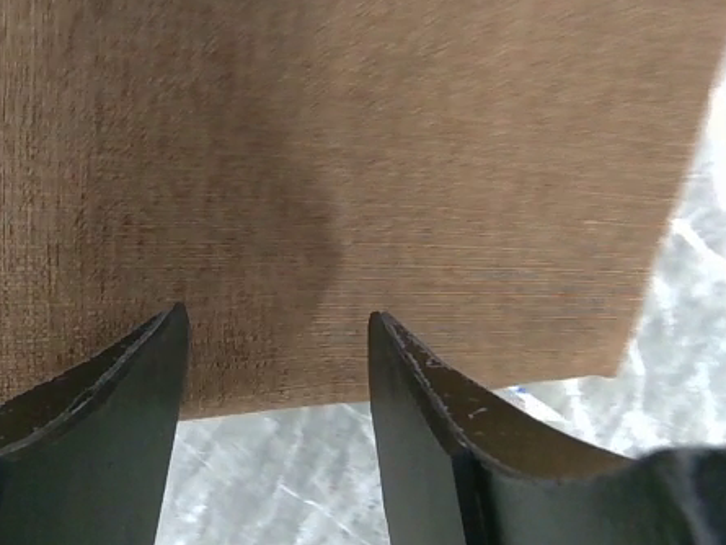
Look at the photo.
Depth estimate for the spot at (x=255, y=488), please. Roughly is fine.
20 cm
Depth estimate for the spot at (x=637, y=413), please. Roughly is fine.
26 cm
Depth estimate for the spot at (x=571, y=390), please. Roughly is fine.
24 cm
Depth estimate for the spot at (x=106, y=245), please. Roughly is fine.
14 cm
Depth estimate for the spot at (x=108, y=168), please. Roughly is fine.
14 cm
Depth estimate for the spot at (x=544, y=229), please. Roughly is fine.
19 cm
